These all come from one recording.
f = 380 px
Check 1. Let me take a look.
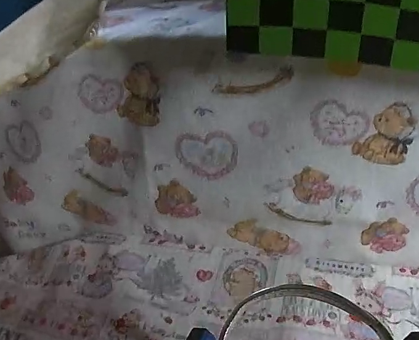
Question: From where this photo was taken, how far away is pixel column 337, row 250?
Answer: Its depth is about 226 millimeters.

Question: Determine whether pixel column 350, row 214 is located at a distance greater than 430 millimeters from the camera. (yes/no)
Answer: no

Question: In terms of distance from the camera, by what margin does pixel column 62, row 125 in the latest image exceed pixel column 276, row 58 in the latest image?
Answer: Pixel column 62, row 125 in the latest image sits 57 millimeters further back.

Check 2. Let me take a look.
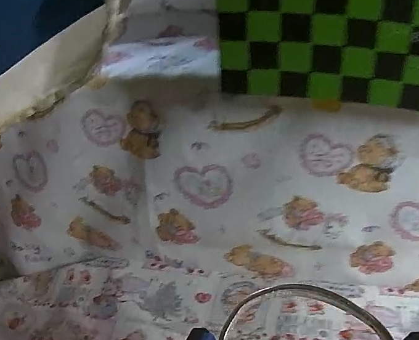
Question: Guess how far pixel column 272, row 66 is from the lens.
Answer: I'd estimate 159 millimeters.

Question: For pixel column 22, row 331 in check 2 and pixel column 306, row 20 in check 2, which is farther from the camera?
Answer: That would be pixel column 22, row 331 in check 2.

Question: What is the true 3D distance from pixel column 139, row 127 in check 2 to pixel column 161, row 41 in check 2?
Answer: Somewhere around 86 millimeters.

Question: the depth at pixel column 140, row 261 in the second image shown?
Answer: The camera is 283 millimeters from pixel column 140, row 261 in the second image shown.

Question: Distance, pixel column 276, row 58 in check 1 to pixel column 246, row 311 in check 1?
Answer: Roughly 139 millimeters in a straight line.

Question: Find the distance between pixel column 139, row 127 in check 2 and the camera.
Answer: Roughly 221 millimeters from the viewpoint.

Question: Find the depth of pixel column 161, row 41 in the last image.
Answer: 271 millimeters, roughly.

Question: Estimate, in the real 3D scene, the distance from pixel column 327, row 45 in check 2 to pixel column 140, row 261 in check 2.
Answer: Roughly 208 millimeters in a straight line.

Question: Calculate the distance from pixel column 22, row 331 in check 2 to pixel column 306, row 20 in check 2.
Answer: Estimated: 273 millimeters.

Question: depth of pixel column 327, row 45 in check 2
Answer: Somewhere near 145 millimeters.

